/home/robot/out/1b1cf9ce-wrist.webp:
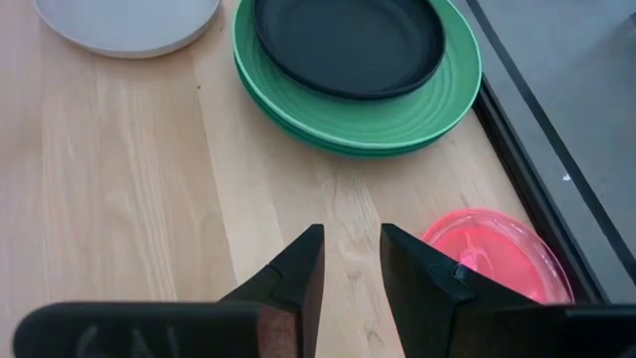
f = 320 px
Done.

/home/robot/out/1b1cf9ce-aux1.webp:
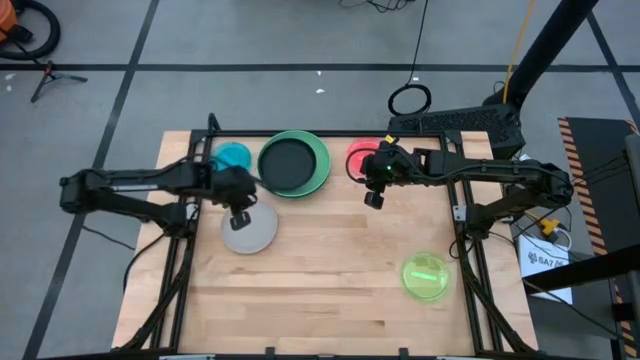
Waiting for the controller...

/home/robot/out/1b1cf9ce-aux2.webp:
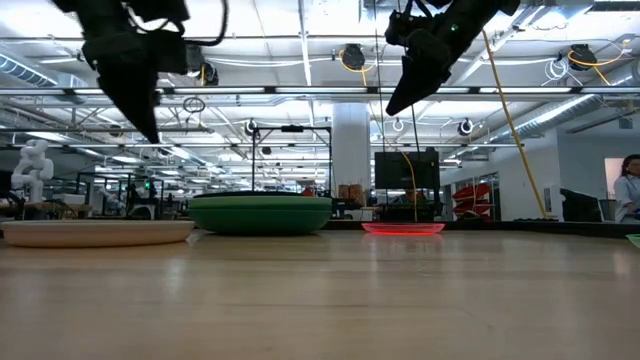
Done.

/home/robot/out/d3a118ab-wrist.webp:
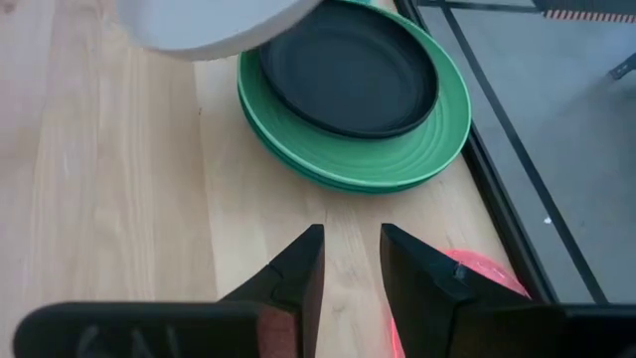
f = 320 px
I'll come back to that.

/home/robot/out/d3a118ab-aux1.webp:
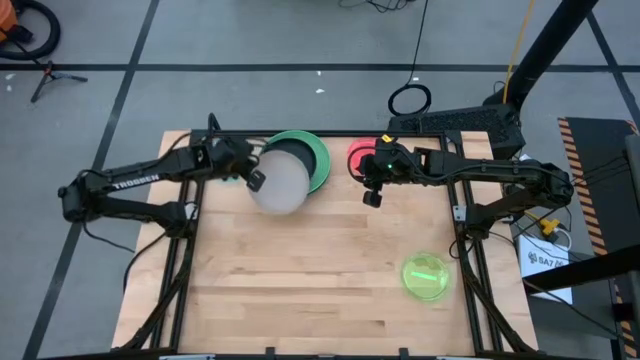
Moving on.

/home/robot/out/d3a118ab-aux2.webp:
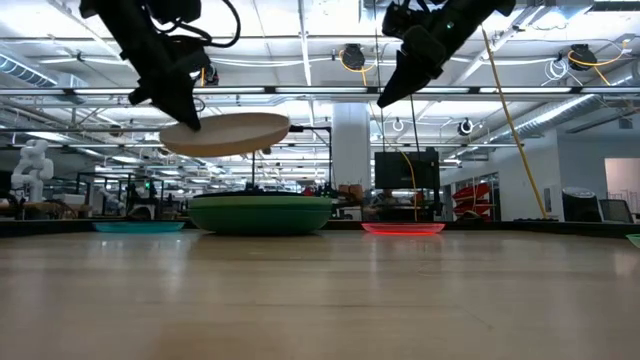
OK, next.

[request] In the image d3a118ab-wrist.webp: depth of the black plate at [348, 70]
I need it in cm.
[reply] 35.7
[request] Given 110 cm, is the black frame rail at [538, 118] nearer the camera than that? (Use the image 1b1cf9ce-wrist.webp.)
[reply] Nope.
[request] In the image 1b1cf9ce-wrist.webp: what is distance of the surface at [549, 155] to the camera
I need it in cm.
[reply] 144.4
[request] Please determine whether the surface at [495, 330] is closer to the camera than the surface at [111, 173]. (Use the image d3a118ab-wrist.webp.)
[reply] Yep.
